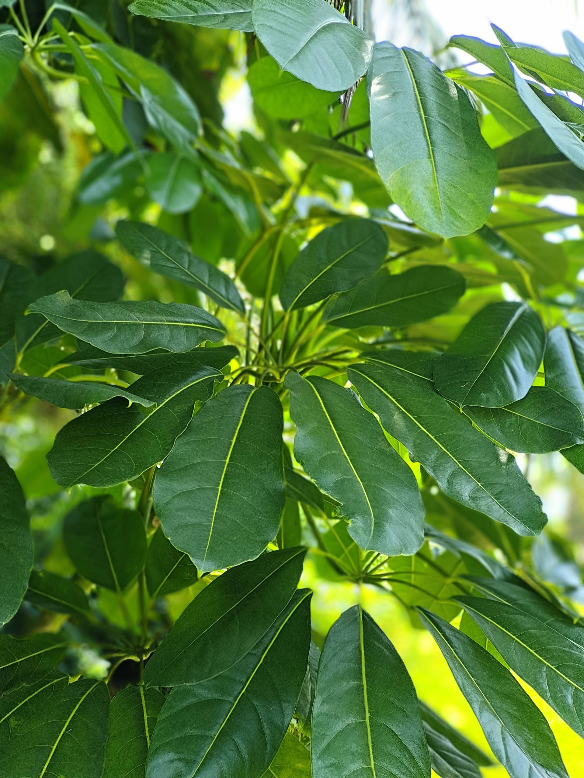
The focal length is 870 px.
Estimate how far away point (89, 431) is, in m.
0.517
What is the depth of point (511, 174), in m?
0.692
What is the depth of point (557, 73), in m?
0.532
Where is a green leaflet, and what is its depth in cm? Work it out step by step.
Pixel: (450, 447)
Opposite edges: (353, 365), (540, 530)
Span in pixels = √((540 - 353)² + (530 - 365)²) = 249 px
Actual span ≈ 15.0 cm
Depth = focal length × actual span / span in pixels = 870 × 15.0 / 249 = 52.4 cm
